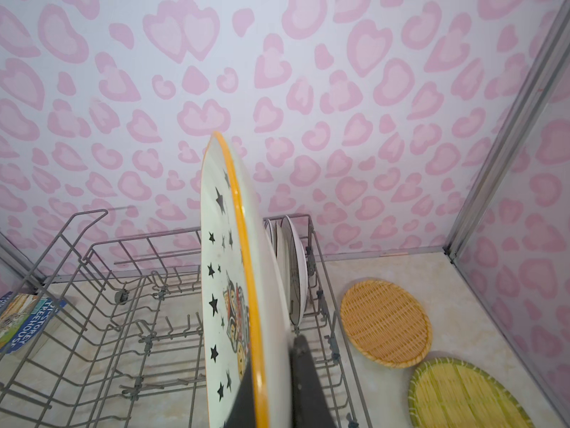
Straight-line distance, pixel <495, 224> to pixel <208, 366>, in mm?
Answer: Roughly 661 mm.
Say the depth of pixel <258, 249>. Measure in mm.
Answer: Roughly 77 mm.
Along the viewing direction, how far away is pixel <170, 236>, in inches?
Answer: Roughly 24.7 in.
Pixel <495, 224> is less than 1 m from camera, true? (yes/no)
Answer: Yes.
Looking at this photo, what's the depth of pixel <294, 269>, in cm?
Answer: Roughly 38.6 cm.
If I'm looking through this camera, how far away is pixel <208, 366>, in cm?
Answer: Roughly 20.6 cm.
